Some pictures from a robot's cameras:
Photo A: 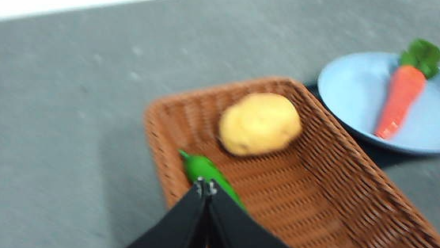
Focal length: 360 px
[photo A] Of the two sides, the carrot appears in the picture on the right.
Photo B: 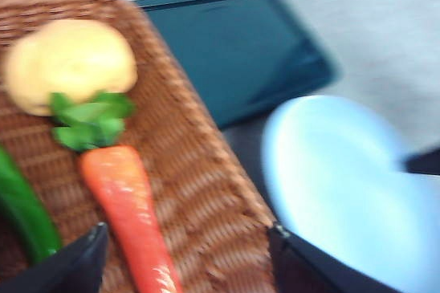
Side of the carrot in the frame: left.
